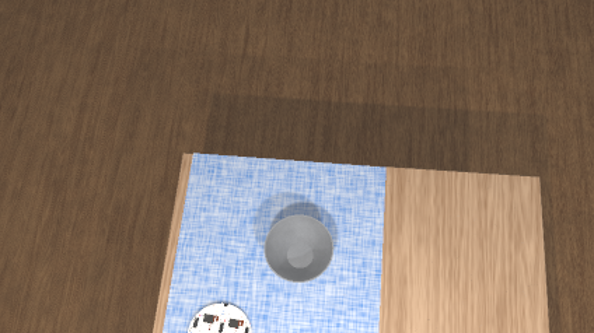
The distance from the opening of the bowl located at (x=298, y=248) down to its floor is 6.6 cm.
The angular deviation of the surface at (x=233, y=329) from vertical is 90°.
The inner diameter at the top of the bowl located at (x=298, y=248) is 13.3 cm.
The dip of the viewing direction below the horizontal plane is 67°.
